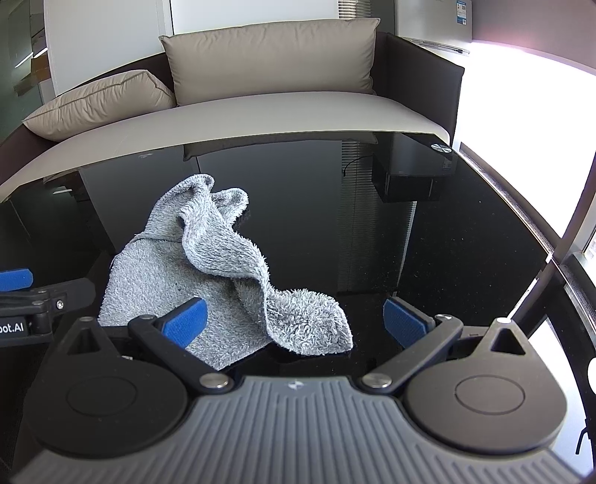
[request] how far away is the spot at [313, 304] from the spot at [387, 338]
Use millimetres.
[reply] 58 mm
[request] how far away is the spot at [114, 316] from the spot at [473, 87]
Use millimetres.
[reply] 1813 mm
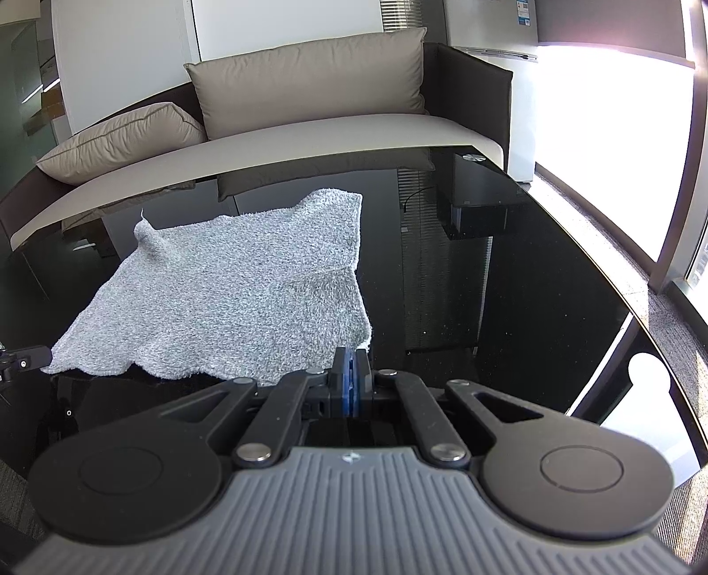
[request] how far away is the spot at [482, 217] from the spot at [373, 178]
Use millimetres.
[reply] 186 mm
[request] how far away is the spot at [173, 95] from the spot at [255, 211]
Use millimetres.
[reply] 1338 mm
